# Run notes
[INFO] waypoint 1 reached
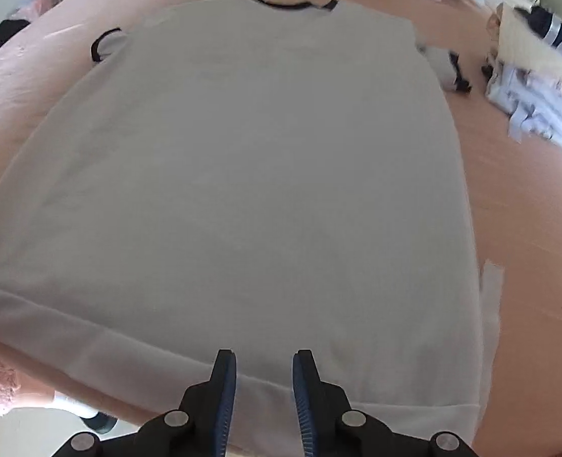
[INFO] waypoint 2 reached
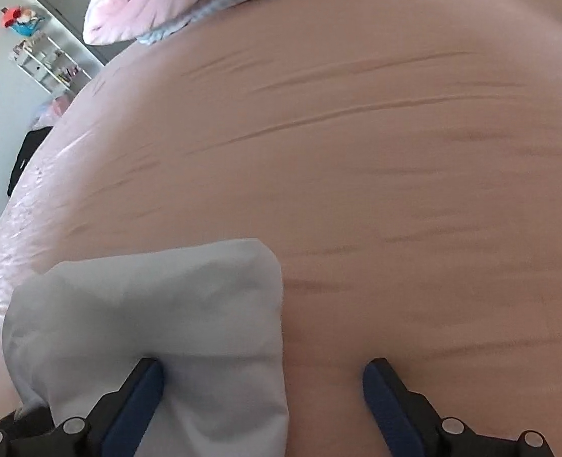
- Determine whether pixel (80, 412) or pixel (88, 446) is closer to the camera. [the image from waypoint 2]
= pixel (88, 446)
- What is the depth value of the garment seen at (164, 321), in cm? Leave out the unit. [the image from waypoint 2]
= 11.0
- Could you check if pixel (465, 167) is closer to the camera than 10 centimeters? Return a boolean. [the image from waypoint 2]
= false
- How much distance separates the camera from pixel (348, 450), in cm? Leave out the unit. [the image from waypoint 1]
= 6.6
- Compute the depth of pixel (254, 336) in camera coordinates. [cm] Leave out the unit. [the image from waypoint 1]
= 15.1
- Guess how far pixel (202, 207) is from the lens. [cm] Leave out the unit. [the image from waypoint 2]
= 21.9
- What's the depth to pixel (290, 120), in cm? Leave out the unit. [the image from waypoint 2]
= 22.7
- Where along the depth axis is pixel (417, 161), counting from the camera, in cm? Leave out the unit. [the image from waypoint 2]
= 15.8
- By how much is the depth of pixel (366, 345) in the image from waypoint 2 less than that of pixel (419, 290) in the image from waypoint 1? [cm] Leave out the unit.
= 5.0
